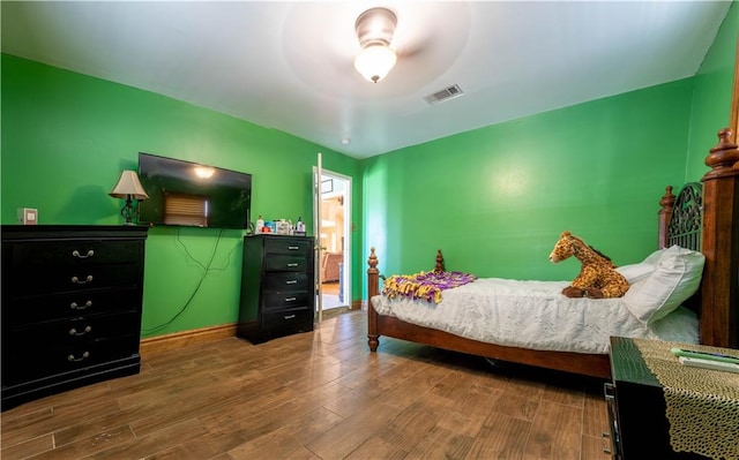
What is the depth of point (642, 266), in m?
1.849
